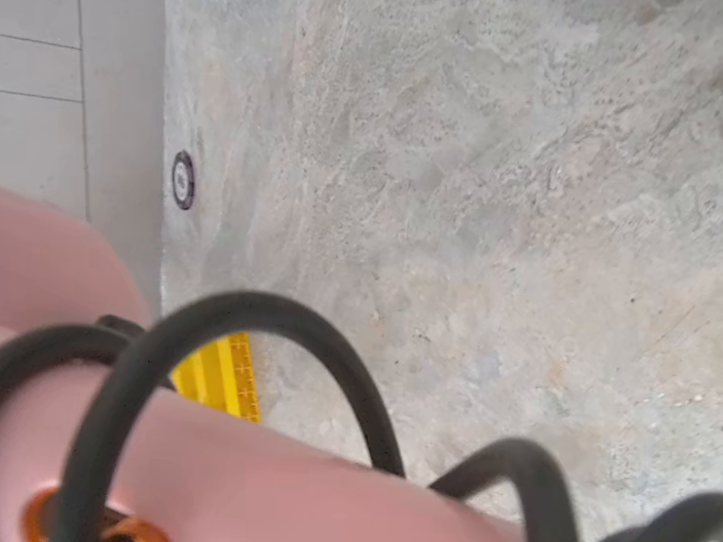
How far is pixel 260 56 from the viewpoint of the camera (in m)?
0.449

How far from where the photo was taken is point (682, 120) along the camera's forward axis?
8.36 inches

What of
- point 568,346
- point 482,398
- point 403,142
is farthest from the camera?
point 403,142

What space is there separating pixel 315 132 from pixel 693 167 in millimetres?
231

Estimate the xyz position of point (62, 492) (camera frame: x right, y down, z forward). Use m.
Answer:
(-0.030, 0.021, 0.065)

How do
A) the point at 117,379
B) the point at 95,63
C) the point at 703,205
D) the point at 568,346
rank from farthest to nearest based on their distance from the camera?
the point at 95,63 > the point at 568,346 > the point at 703,205 > the point at 117,379

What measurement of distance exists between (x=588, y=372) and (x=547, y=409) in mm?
25

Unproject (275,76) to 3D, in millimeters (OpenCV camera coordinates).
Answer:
(-51, -104, 435)

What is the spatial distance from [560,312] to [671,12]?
9.6 cm

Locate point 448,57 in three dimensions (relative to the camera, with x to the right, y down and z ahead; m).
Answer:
(0.038, -0.081, 0.304)

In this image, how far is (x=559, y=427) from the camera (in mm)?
249

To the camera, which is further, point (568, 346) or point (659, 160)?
point (568, 346)

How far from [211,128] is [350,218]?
0.189 meters

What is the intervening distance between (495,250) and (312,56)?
17.6 cm

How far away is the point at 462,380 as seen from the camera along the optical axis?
11.66 inches

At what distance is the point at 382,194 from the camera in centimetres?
34.6

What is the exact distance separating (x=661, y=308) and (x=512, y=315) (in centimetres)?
6.7

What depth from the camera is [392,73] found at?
1.106 ft

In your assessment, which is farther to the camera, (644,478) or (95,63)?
(95,63)

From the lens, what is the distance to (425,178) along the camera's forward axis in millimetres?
317

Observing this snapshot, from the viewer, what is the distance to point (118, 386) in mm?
69

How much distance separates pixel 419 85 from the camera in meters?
0.320
